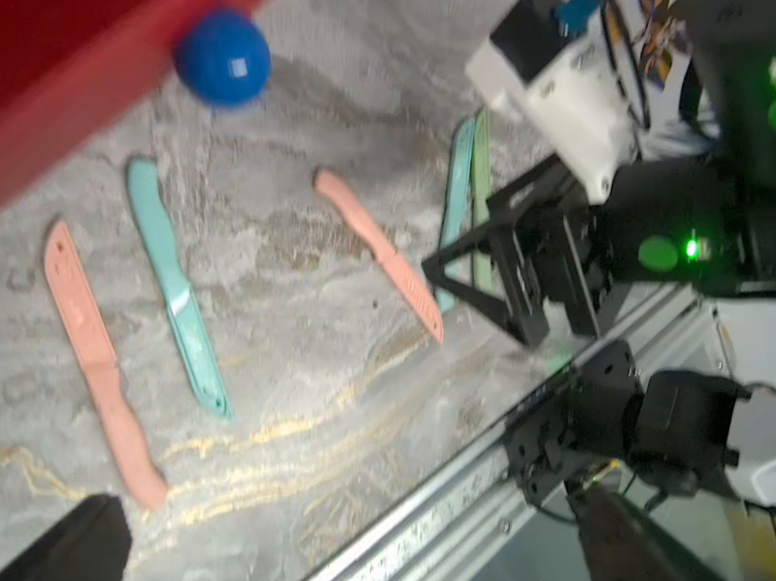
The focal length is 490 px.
Query: Tell the distance of the fingers tips to the salmon-pink fruit knife located at (67, 279).
Result: My estimate: 10.3 inches.
Query: Right or left: which way to slide the gripper toward the teal knife located at (150, 215)?
Result: That's left.
Query: How far ahead along the tool axis is the teal knife located at (150, 215) from the TCP?
Result: About 9.0 inches along the axis.
